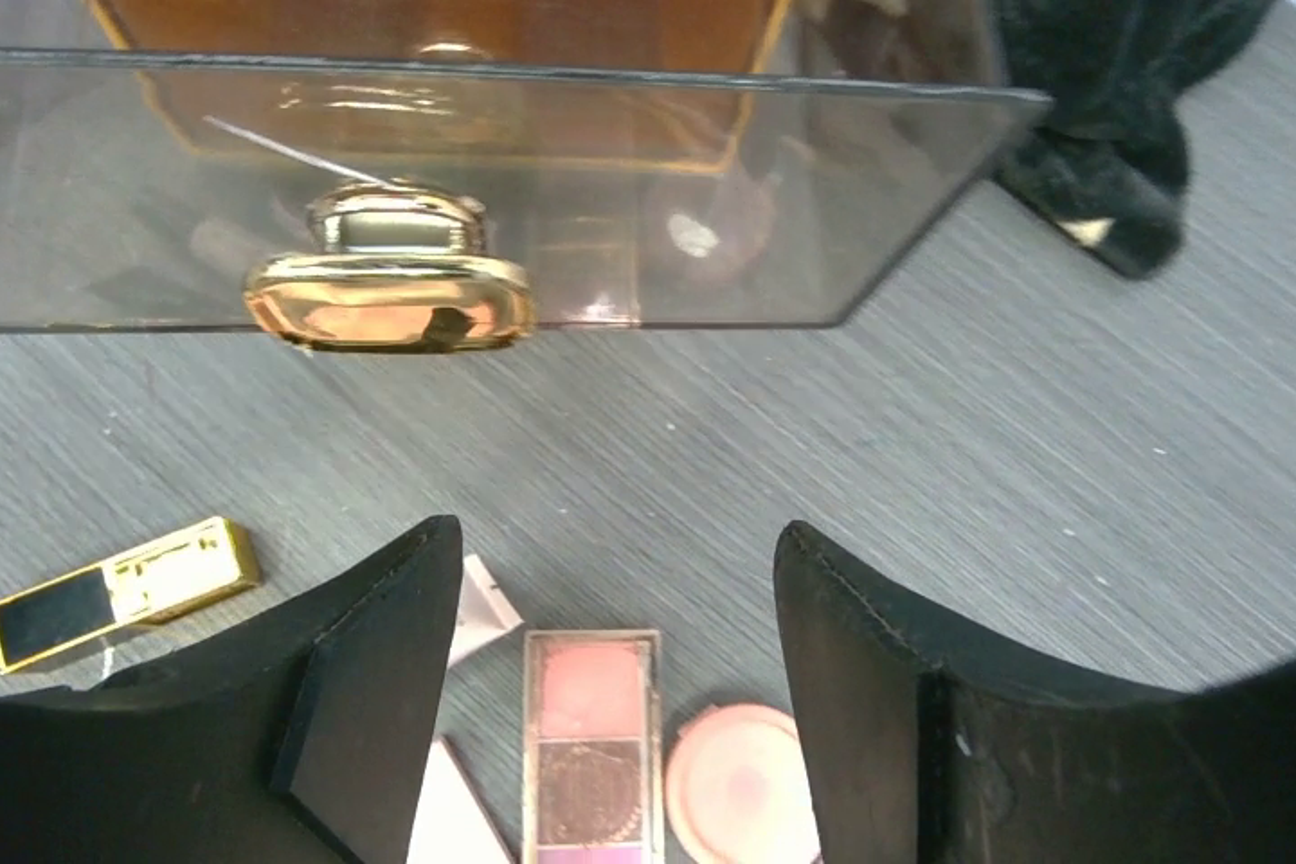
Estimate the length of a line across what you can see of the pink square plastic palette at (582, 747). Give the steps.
Actual span ≈ 4.5 cm
Endpoints: (526, 747), (659, 747)
Span in pixels = 659 - 526 = 133 px
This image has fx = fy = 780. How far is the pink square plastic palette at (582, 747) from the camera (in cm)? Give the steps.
Depth = focal length × actual span / span in pixels = 780 × 4.5 / 133 = 26.4 cm
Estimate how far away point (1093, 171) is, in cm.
32.6
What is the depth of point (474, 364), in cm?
30.1
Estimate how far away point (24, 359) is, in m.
0.284
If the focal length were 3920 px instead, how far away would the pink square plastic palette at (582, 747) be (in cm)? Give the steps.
Depth = focal length × actual span / span in pixels = 3920 × 4.5 / 133 = 132.6 cm
